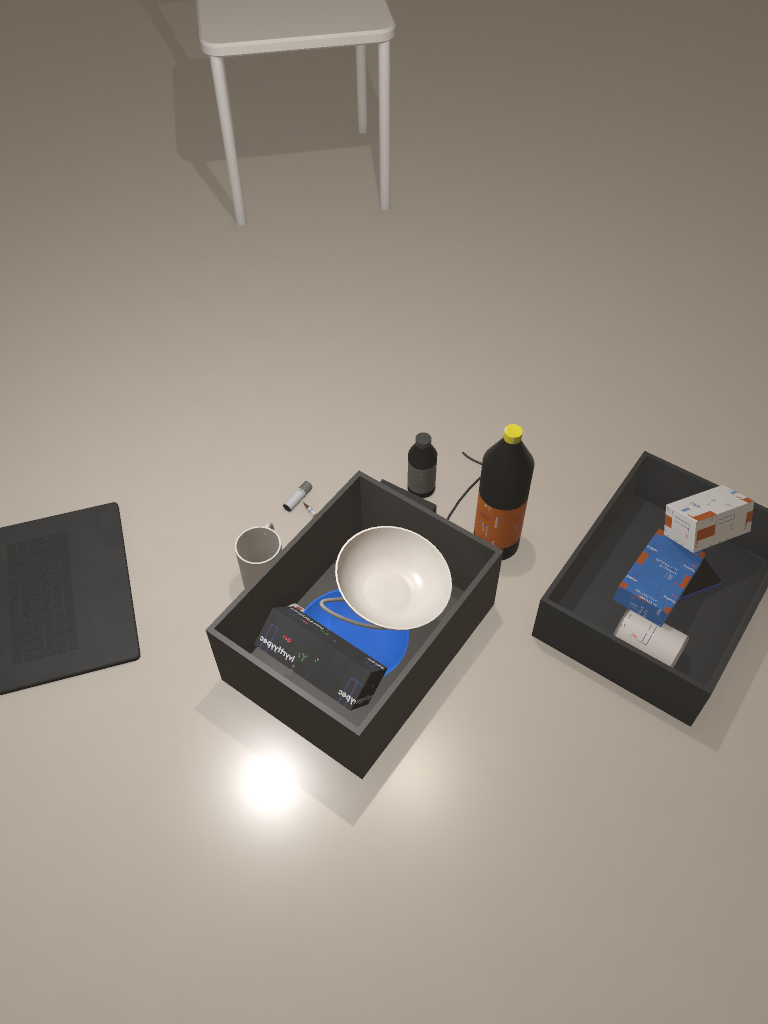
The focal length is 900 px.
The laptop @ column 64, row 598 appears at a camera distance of one hundred sixty-two centimetres.
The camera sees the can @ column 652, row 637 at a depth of one hundred fifty centimetres.
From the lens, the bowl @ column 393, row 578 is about one hundred fifty-one centimetres away.
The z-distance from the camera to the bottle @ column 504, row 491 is one hundred fifty-two centimetres.
